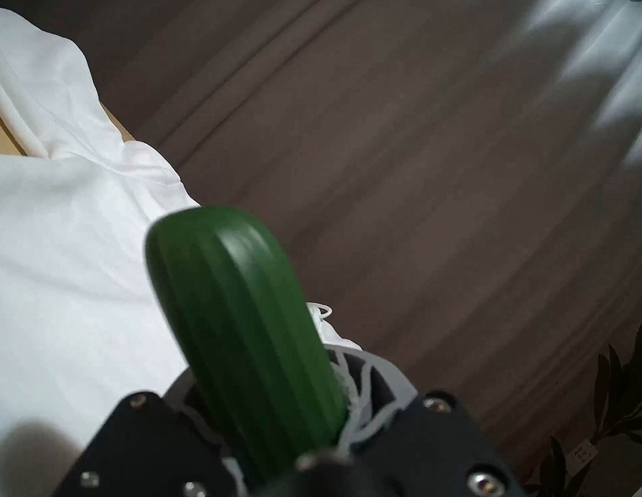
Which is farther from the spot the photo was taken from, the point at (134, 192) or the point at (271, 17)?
The point at (271, 17)

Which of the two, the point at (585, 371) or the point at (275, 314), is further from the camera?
The point at (585, 371)

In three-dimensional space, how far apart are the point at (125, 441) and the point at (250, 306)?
0.042 meters

